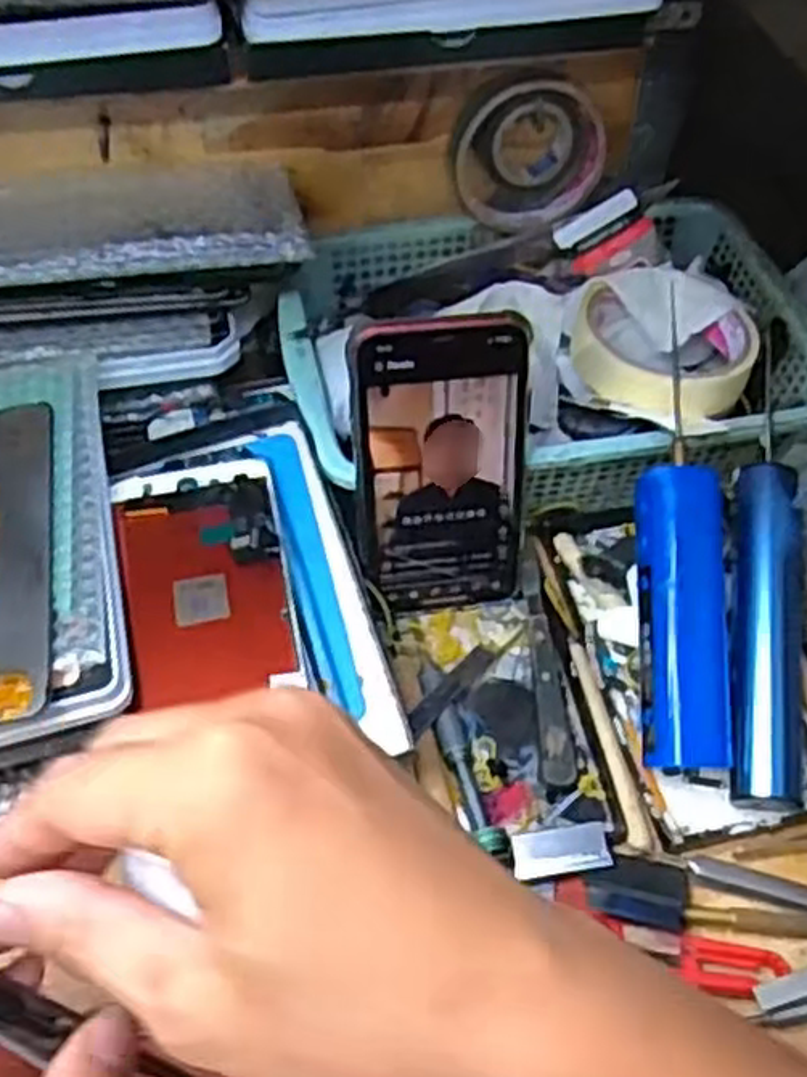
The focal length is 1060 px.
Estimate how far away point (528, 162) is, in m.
0.559
